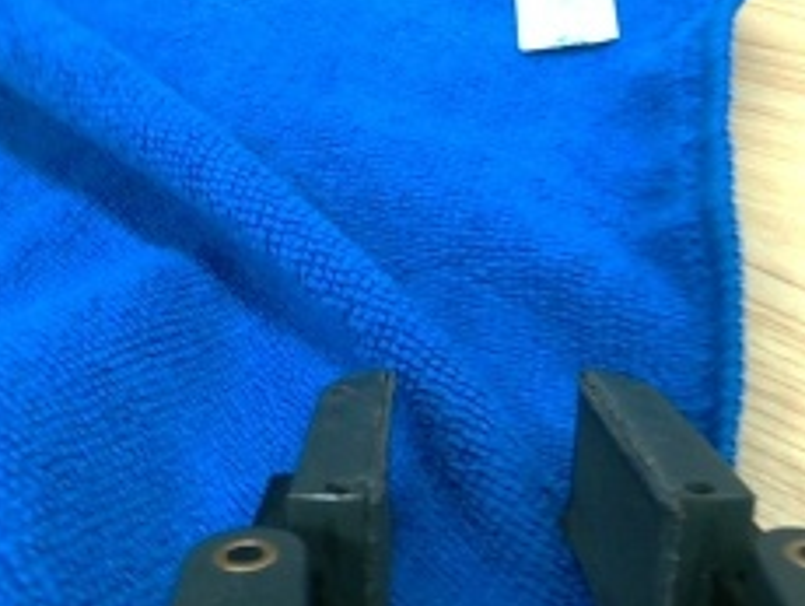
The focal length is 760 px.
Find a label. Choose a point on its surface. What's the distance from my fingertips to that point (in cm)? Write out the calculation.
Where the fingertips would meet: at (478, 443), depth ≈ 11.2 cm
Label: at (565, 5), depth ≈ 16.2 cm
Forward = object depth - fingertip depth = 16.2 - 11.2 = 5.0 cm
Right of the fingertips ≈ 2.3 cm
Down from the fingertips ≈ -9.0 cm
Distance = sqrt(forward^2 + right^2 + down^2) = sqrt(5.0^2 + 2.3^2 + (-9.0)^2) = 10.5 cm
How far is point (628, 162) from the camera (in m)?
0.129
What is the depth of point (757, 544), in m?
0.070
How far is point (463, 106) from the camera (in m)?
0.150
